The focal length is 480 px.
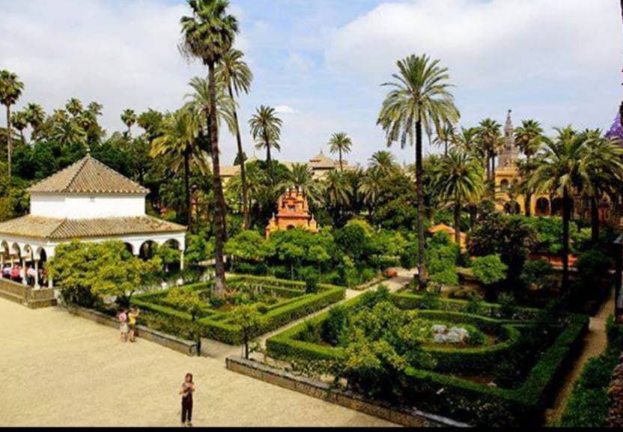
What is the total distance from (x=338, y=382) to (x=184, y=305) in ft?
28.3

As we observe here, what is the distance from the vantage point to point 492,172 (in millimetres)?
59906

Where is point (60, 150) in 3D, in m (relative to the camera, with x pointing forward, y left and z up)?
(49.97, 26.39, 6.84)

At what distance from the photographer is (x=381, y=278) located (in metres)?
34.2

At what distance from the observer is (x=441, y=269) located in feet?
89.6

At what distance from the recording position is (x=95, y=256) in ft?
77.1

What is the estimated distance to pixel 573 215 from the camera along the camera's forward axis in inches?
2186

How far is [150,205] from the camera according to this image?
52.2 metres

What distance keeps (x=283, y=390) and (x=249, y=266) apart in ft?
69.7

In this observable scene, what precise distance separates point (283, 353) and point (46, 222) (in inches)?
806

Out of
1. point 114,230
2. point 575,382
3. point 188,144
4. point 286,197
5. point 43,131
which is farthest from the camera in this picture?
point 43,131

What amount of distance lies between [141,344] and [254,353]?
15.5 feet

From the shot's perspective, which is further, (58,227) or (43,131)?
(43,131)

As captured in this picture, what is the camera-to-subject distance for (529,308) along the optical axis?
75.8 ft

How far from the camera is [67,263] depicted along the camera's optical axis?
23.1 metres

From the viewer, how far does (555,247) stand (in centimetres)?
4125

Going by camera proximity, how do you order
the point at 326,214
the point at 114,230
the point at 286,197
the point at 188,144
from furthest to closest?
1. the point at 326,214
2. the point at 286,197
3. the point at 188,144
4. the point at 114,230

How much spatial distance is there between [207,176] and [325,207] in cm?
1635

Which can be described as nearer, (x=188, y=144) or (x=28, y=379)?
(x=28, y=379)

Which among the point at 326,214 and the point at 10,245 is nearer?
the point at 10,245

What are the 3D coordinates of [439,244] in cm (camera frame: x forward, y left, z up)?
(3922, -1059, -235)

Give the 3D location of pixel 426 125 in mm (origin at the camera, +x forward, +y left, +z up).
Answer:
(27188, -6570, 5179)

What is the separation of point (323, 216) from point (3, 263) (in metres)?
31.3
